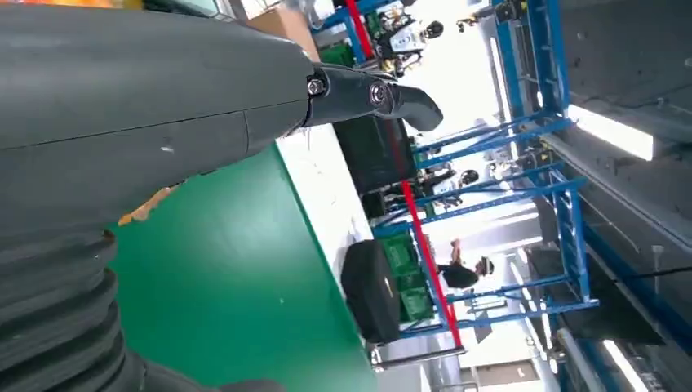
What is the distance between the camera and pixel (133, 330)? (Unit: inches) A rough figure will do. ~14 inches.
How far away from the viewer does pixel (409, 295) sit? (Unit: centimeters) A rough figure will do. ~253 centimeters.
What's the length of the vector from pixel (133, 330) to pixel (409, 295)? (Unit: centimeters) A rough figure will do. ~235 centimeters.
